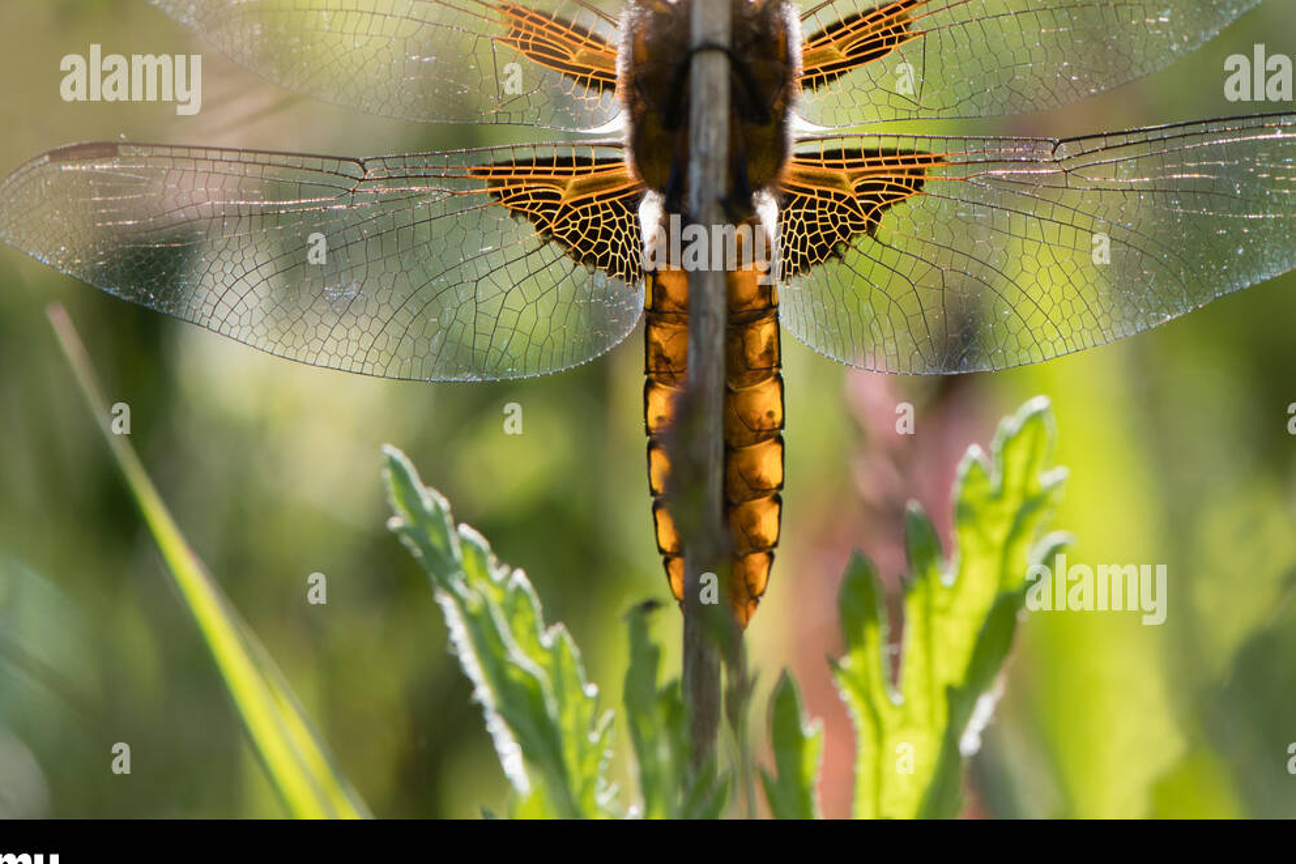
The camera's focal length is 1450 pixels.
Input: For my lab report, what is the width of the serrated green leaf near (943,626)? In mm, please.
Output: 8 mm
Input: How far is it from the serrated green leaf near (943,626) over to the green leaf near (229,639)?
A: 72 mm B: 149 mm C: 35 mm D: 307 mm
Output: C
